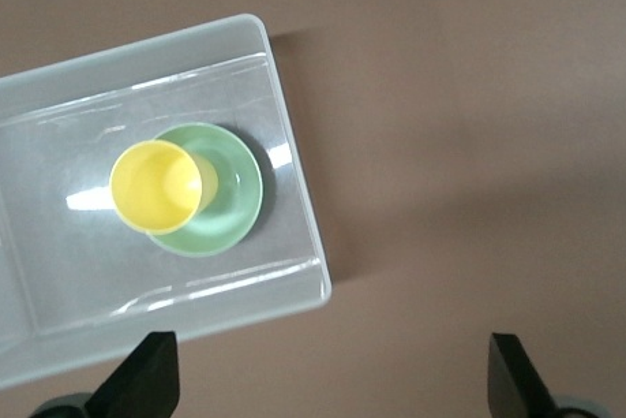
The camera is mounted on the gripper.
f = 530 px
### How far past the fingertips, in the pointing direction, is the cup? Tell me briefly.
Something like 32.0 cm.

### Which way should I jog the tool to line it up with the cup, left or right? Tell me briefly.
Going by the photo, left.

